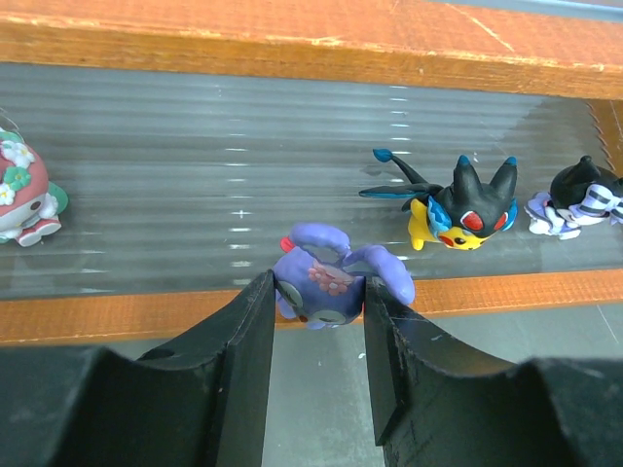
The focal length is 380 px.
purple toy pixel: 331,274
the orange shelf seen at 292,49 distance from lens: 7 centimetres
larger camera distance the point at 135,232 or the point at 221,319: The point at 135,232
